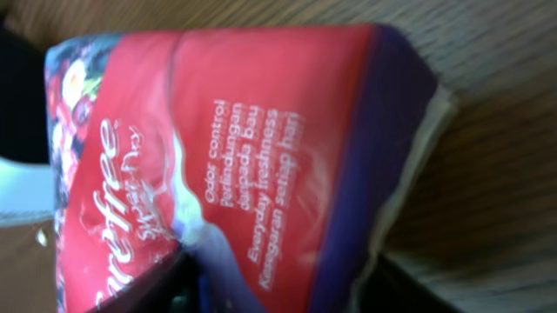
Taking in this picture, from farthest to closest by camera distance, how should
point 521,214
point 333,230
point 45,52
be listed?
point 45,52
point 521,214
point 333,230

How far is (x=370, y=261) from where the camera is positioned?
0.241ft

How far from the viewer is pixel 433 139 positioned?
0.092 metres

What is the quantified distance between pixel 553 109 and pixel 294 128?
0.076 m

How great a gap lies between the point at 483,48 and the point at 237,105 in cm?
7.7

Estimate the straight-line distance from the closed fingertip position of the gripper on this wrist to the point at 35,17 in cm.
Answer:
24.4

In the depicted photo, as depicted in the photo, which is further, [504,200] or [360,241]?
[504,200]

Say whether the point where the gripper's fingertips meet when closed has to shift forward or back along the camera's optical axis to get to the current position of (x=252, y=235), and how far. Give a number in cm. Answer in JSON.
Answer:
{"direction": "back", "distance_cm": 2.9}

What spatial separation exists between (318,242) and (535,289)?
0.078 metres

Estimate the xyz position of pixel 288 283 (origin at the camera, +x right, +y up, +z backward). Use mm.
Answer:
(3, -29, -63)

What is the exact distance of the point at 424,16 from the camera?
91 millimetres

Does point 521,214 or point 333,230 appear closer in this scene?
point 333,230

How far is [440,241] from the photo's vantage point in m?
0.096

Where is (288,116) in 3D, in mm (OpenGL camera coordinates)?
(3, 8, -63)

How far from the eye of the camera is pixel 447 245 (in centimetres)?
9.5

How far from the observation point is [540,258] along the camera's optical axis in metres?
0.084

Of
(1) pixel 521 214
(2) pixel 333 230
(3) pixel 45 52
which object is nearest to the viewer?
(2) pixel 333 230

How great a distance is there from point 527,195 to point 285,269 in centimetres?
7.7

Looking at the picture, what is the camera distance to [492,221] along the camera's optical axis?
88 mm

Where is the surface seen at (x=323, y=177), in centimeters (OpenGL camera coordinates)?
(1.0, -0.5, -6.0)

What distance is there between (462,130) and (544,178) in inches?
0.98

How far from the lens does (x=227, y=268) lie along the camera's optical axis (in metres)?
0.069

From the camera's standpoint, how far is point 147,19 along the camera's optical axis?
149 millimetres

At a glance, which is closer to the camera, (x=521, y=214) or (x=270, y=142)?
(x=270, y=142)

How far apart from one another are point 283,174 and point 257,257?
21 mm

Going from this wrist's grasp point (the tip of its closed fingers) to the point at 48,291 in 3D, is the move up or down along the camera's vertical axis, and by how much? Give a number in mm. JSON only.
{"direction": "down", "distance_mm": 86}

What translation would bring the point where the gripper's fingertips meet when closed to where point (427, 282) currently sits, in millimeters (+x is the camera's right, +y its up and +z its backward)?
(54, -10, -5)
